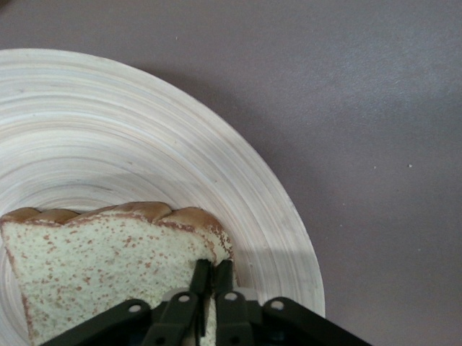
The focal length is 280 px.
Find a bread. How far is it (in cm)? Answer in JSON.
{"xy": [79, 264], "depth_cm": 15.7}
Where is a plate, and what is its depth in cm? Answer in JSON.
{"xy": [98, 133], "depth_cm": 15.2}
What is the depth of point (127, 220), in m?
0.151
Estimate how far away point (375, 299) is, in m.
0.189
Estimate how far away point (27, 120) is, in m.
0.152
